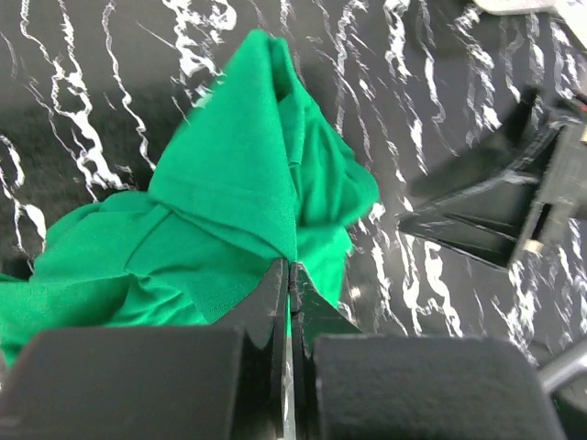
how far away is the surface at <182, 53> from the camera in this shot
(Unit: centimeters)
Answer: I'd say 29.9 cm.
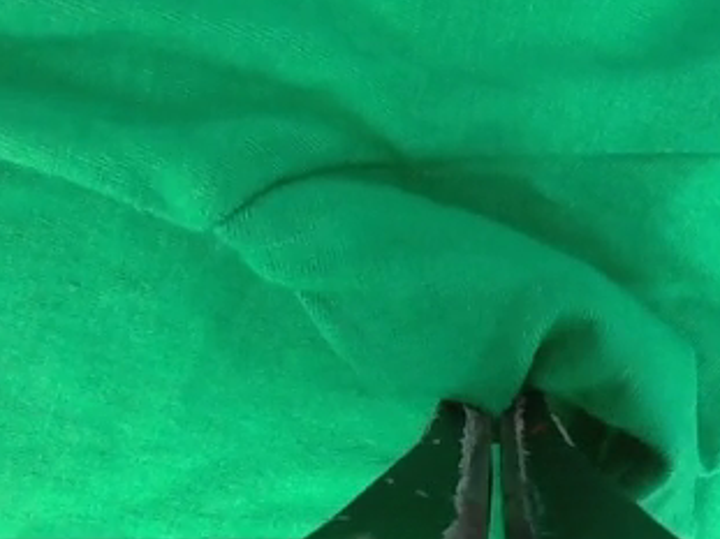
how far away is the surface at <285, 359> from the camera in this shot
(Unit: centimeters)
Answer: I'd say 14.7 cm.
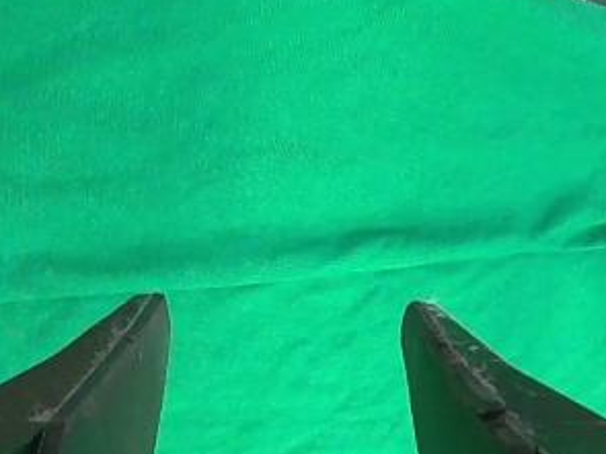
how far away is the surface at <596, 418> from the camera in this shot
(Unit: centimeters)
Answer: I'd say 9.0 cm.
